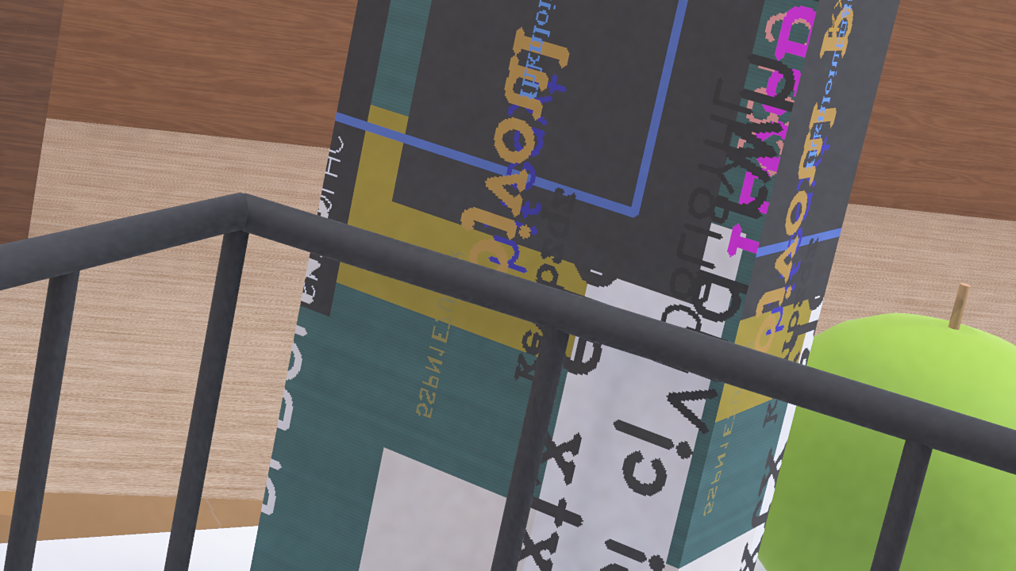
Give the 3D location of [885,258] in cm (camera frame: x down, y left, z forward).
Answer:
(-5.7, -79.2, 422.4)

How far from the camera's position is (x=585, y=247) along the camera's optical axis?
13.41 inches

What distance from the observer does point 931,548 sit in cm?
42.0

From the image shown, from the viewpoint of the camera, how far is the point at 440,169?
353 millimetres

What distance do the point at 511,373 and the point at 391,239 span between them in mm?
37

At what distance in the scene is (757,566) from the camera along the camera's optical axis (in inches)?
19.24

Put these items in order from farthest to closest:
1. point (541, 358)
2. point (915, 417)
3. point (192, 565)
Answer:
1. point (192, 565)
2. point (541, 358)
3. point (915, 417)

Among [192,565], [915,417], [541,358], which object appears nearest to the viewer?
[915,417]

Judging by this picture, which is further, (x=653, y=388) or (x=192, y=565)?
(x=192, y=565)

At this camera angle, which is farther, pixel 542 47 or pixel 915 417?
pixel 542 47

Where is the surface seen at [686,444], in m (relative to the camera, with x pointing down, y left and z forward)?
(0.026, -0.030, 0.335)

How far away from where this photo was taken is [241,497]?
2.20m

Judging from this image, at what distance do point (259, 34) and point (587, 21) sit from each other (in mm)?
3706

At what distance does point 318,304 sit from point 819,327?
3194 millimetres

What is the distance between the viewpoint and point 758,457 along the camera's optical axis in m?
0.36

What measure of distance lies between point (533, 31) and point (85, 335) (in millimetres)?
2351

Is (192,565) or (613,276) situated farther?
(192,565)

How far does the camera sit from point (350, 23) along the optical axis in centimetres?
405.7

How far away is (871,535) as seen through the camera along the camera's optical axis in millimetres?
423

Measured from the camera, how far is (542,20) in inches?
13.38

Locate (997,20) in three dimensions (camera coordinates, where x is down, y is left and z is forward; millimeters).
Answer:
(-632, -1165, 4790)

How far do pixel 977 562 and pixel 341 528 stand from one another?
13.9 centimetres
